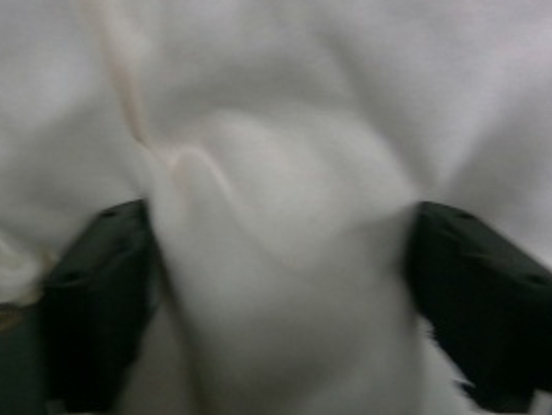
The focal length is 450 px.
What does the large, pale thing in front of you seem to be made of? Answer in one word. Fabric
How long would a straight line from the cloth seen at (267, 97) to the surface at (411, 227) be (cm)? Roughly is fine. 4 centimeters.
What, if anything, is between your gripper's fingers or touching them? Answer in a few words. Some whitish cloth
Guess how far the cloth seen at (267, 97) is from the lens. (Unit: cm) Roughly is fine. 10 centimeters.
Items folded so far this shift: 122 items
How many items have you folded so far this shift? 122 items
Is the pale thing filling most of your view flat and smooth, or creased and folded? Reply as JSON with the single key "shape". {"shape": "creased and folded"}
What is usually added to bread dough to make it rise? Yeast
